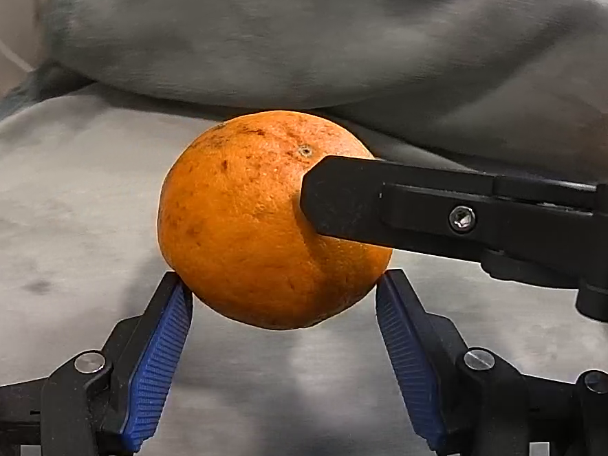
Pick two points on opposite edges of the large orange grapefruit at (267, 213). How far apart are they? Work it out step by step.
Actual size ≈ 6.3 cm
Edges: (248, 115), (291, 328)
Apparent size = √((291 − 248)² + (328 − 115)²) = 217 px
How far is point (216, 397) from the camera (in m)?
0.16
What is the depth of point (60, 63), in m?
0.23
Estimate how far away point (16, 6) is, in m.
0.23
